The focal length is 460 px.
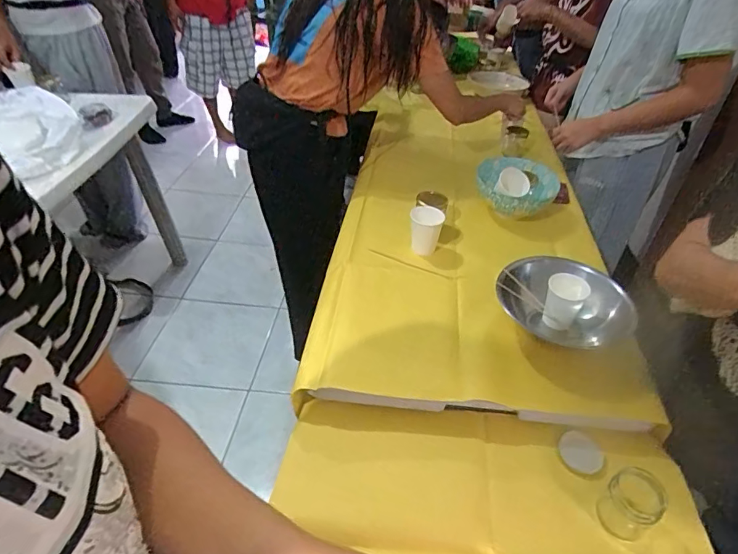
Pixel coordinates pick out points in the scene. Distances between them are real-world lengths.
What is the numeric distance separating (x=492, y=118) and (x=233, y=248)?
1250mm

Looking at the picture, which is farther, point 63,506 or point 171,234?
point 171,234

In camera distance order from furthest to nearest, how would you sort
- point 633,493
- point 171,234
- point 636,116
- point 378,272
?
1. point 171,234
2. point 636,116
3. point 378,272
4. point 633,493

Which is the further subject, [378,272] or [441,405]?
[378,272]

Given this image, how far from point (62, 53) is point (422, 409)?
1726 mm

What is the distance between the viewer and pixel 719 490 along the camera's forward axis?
65.3cm

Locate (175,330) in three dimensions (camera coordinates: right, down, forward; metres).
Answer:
(-0.720, 0.203, 1.796)

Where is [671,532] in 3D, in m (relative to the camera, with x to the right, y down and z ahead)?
(0.423, 0.357, 0.607)

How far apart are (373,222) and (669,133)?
0.815 meters

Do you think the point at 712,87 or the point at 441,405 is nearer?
the point at 441,405

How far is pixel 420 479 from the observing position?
66.7 centimetres

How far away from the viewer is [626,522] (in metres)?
0.610

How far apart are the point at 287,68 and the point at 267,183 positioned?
0.986 ft

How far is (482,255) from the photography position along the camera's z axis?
0.962 metres

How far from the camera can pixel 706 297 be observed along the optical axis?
496mm

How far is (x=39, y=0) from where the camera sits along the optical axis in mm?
1550

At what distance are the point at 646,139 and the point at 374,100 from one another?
3.050ft

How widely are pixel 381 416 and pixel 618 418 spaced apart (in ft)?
1.250

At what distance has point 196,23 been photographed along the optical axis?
94.04 inches

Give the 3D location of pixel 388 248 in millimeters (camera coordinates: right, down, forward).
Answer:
(45, -63, 1010)

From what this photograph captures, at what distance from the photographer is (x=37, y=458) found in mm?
198

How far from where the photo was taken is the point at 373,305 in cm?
86.6

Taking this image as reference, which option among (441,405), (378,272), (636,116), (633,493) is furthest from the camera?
(636,116)
